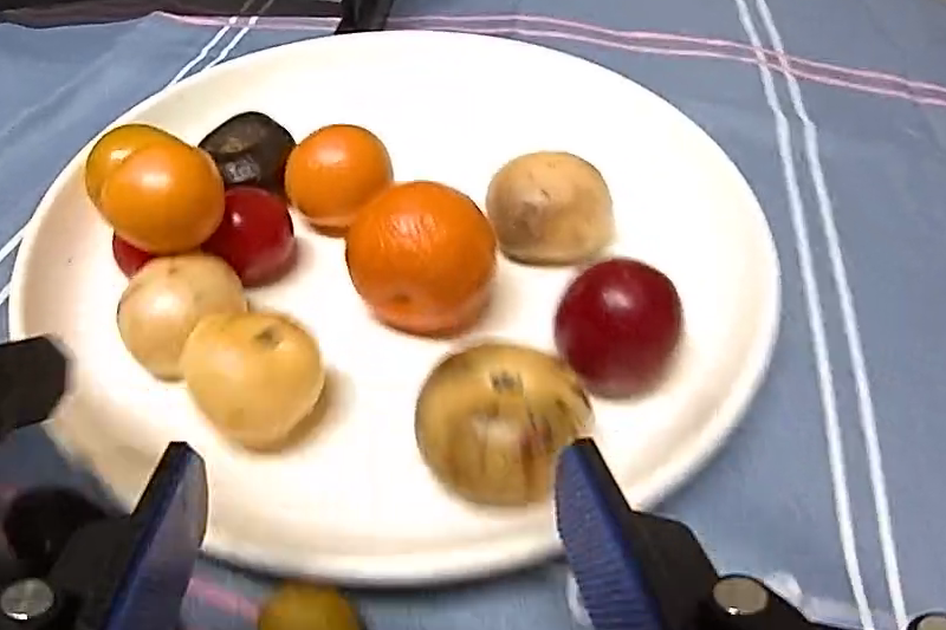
[request] If a robot told to pick up whichever of the orange fruit at (x=418, y=254) or the red fruit at (x=621, y=313) is on the left grabbed the wrong one, which did it grab?
[reply] The red fruit
[request] A cursor meant for the orange fruit at (x=418, y=254) was placed on the red fruit at (x=621, y=313) by mistake. Which direction, as seen in this photo, corrects it: right or left?
[reply] Left
